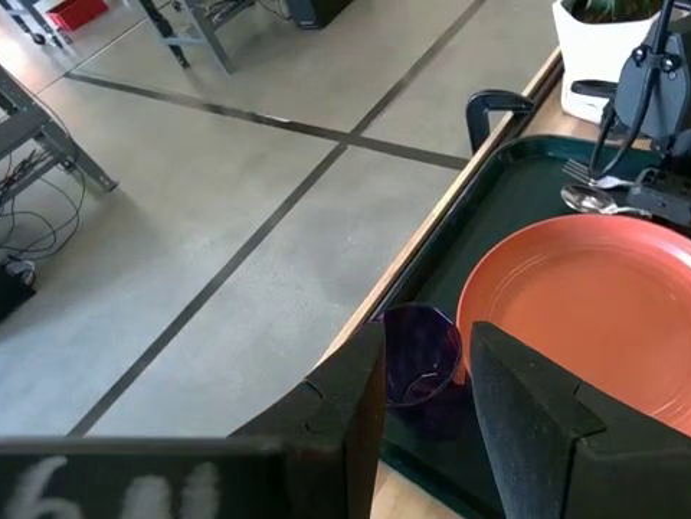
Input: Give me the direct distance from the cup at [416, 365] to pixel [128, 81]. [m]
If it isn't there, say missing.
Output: Approximately 4.16 meters
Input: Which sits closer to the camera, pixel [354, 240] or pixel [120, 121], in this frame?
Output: Pixel [354, 240]
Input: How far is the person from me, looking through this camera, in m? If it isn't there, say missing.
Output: missing
